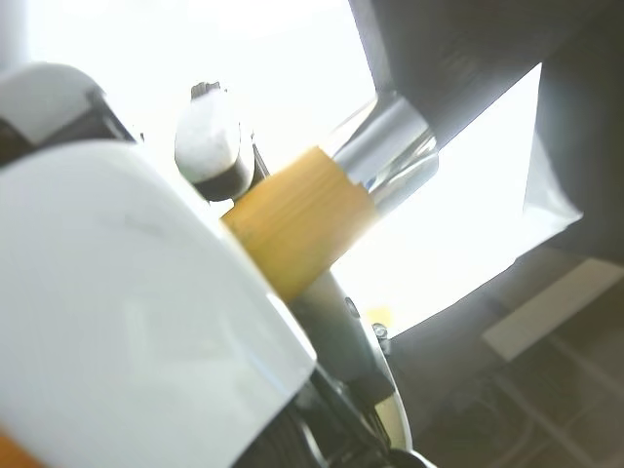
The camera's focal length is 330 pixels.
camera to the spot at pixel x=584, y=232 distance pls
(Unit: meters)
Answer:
0.69 meters
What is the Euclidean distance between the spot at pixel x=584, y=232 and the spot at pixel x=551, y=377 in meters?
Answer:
1.70 meters
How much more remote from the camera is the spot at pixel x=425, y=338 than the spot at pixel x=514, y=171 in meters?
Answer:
1.54 meters
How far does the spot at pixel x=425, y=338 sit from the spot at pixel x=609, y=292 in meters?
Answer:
1.15 meters
